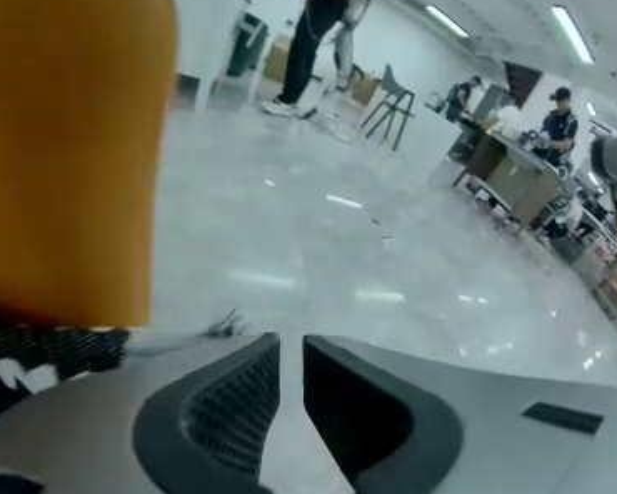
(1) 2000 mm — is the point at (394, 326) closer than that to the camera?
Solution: yep
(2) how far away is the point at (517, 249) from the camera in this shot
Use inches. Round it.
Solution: around 77 in
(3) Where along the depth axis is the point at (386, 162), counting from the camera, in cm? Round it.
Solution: around 215 cm
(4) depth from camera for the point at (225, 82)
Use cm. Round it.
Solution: around 202 cm
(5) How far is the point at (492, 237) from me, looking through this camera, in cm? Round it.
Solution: around 185 cm
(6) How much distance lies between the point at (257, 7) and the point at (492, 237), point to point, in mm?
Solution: around 5487 mm
